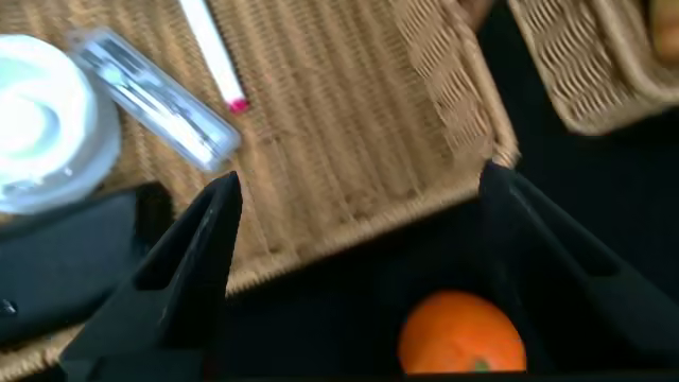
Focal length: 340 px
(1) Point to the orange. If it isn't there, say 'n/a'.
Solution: <463, 334>
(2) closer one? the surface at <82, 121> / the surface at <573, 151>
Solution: the surface at <82, 121>
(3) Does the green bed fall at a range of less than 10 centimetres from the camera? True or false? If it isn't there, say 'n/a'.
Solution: n/a
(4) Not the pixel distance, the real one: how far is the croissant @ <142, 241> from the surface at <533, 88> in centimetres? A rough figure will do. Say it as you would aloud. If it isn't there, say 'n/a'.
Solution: n/a
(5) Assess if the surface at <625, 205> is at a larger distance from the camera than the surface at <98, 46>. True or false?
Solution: true
